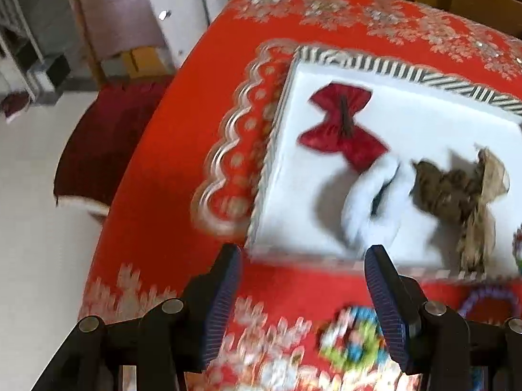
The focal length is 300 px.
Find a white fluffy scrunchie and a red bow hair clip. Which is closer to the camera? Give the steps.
White fluffy scrunchie: pixel (365, 228), depth ~ 18.4 cm
Red bow hair clip: pixel (338, 133), depth ~ 26.5 cm
Depths: 18.4 < 26.5
Closer: white fluffy scrunchie
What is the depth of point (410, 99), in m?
0.315
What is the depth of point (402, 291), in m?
0.087
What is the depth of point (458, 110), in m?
0.315
